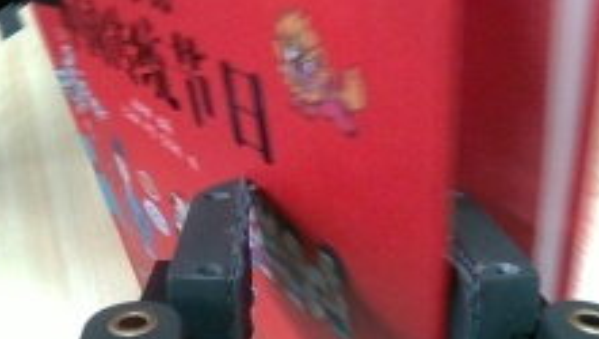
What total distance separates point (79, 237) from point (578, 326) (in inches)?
13.38

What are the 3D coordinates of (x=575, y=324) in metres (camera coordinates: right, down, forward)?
(0.032, 0.018, 0.068)

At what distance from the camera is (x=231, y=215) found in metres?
0.089

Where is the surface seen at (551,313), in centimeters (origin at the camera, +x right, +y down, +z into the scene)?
(3.0, 1.7, 7.0)

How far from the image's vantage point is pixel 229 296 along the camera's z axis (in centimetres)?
7.2

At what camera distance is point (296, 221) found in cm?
11.4

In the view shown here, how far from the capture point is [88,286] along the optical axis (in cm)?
33.8

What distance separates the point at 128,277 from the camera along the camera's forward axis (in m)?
0.333

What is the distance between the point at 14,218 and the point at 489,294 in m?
0.383

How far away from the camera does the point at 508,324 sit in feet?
0.238

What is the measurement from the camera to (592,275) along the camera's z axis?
10.35 inches

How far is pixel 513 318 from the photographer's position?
72 millimetres

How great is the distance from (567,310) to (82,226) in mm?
340

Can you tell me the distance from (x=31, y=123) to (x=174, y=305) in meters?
0.415
